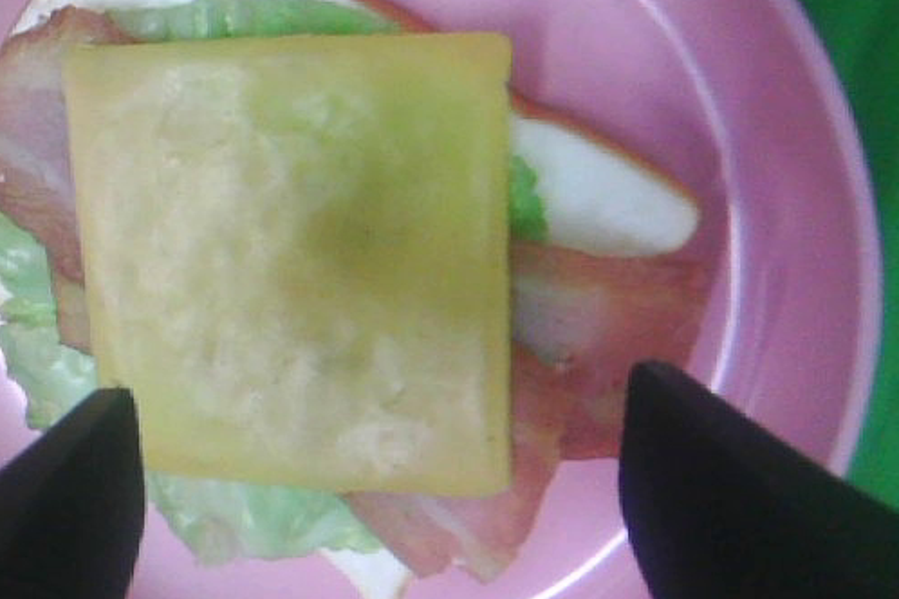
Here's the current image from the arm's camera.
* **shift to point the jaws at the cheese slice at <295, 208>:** left 1.2 centimetres; up 1.3 centimetres
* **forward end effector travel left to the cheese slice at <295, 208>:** 5.4 centimetres
